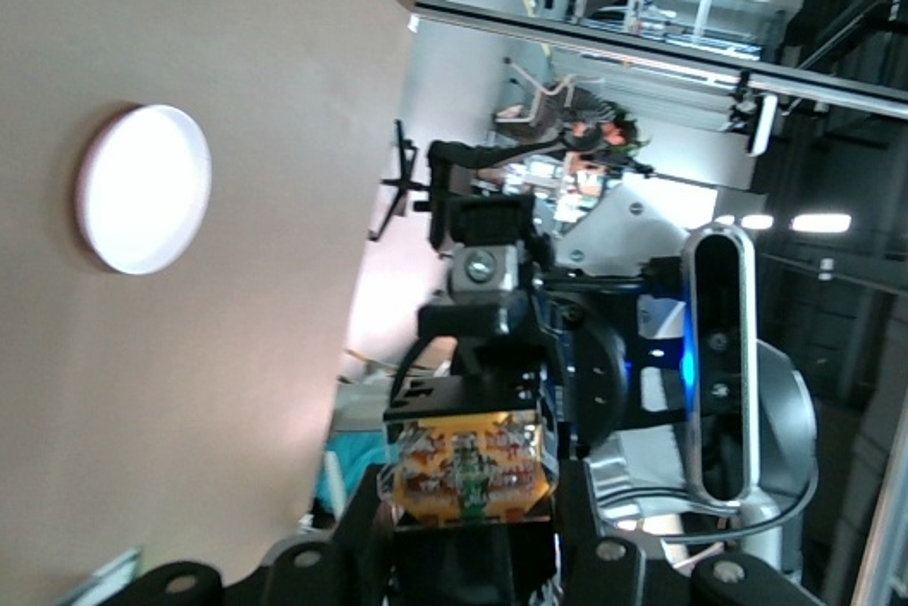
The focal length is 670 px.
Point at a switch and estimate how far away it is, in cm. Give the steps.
Location: (465, 467)
Endpoints: (392, 476), (543, 463)
Span in the image = √((543 − 392)² + (476 − 463)²) = 152 px
Real span ≈ 3.1 cm
Distance = focal length × real span ÷ span in the image = 670 × 3.1 ÷ 152 = 13.7 cm
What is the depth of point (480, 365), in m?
0.17
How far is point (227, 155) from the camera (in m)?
0.88
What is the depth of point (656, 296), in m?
0.30
